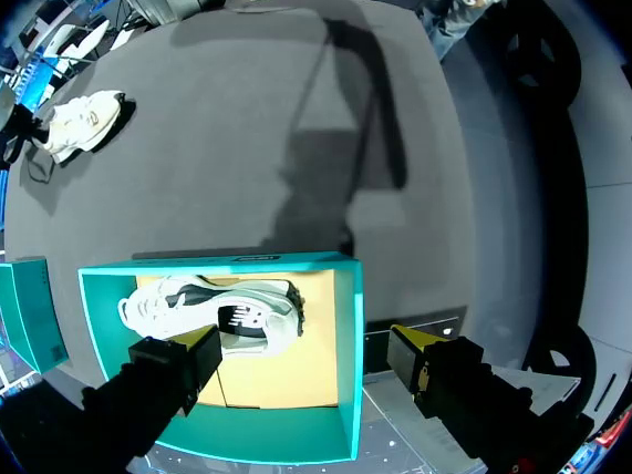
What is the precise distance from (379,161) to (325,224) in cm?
13.7

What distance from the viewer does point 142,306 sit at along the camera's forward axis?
10.66 inches

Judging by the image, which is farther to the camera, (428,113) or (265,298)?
(428,113)

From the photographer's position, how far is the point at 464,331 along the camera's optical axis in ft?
1.232

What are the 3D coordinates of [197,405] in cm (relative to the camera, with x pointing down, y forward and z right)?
(32.5, 32.3, -23.1)

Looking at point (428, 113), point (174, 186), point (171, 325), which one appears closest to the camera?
point (171, 325)

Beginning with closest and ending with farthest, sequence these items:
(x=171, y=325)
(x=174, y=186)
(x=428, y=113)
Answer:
1. (x=171, y=325)
2. (x=174, y=186)
3. (x=428, y=113)

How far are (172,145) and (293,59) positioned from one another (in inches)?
10.77

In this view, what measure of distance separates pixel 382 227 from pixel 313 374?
0.272m

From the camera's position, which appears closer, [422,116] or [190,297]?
[190,297]

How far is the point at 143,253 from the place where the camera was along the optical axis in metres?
0.333

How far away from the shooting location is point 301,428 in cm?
29.4

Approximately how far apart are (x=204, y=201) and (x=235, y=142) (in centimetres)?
10.7

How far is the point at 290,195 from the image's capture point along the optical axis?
13.82 inches

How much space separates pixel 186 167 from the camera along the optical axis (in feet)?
1.111

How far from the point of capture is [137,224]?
1.090 ft

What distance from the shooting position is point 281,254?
13.25 inches

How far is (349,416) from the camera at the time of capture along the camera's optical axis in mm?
247

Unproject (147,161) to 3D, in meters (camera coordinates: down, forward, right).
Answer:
(-0.142, 0.332, -0.307)

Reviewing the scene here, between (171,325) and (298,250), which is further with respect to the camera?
(298,250)

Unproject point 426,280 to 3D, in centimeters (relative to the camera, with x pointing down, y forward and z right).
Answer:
(7.4, 36.7, 19.1)

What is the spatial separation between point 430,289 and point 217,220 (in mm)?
373

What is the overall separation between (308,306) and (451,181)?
1.099ft
